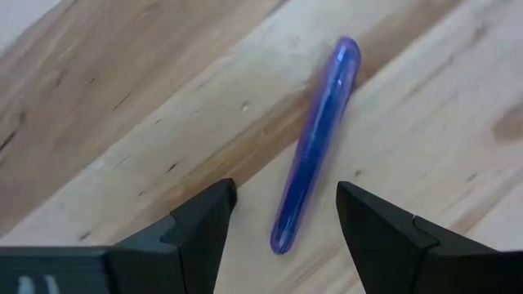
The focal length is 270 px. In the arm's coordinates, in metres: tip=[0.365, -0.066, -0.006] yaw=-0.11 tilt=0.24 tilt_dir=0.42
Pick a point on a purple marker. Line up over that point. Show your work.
Purple marker: pixel (329, 103)
Going straight down, the gripper lands at: (287, 195)
Error right in the picture ≈ 0.008 m
Error up in the picture ≈ 0.038 m
Picture right, in the arm's axes = (cos(yaw), sin(yaw)) = (cos(-0.11), sin(-0.11)) = (0.994, -0.110)
Picture up, in the arm's axes = (-sin(yaw), cos(yaw)) = (0.110, 0.994)
Move = error right · picture right + error up · picture up = 0.008 · (0.994, -0.110) + 0.038 · (0.110, 0.994) = (0.012, 0.037) m
Target = tip + move = (0.365, -0.066) + (0.012, 0.037) = (0.377, -0.029) m
Length of the move = √(0.012² + 0.037²) = 0.039 m
Lined up before the move (within 0.02 m)? 0.039 ≥ 0.02, so no
